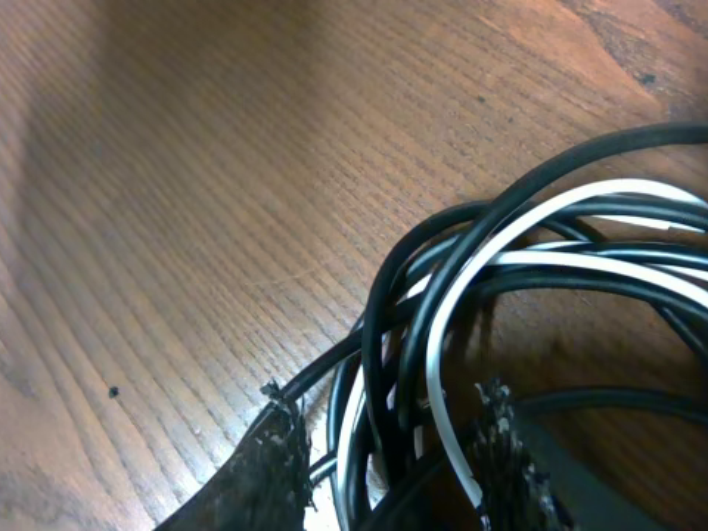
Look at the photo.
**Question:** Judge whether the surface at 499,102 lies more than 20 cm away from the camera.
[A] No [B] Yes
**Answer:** A

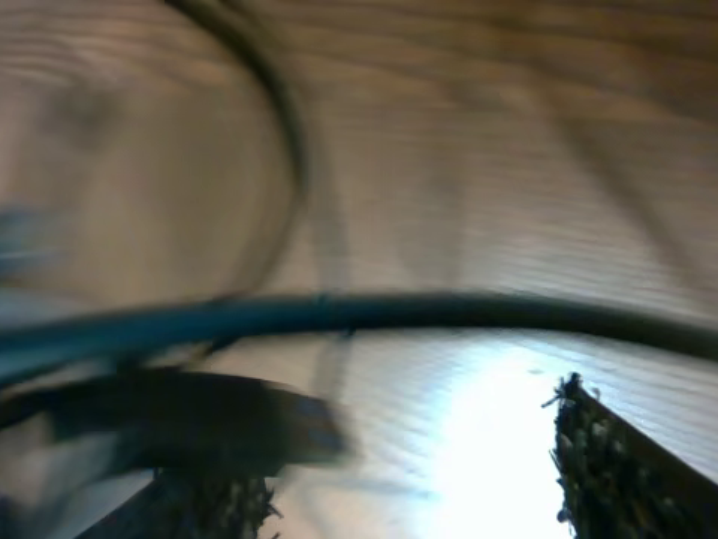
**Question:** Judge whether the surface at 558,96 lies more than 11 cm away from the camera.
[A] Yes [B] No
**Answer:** A

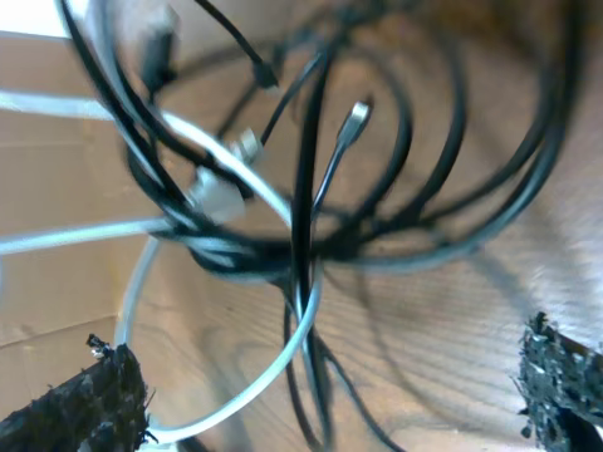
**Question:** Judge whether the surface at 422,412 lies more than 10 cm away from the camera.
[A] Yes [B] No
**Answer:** A

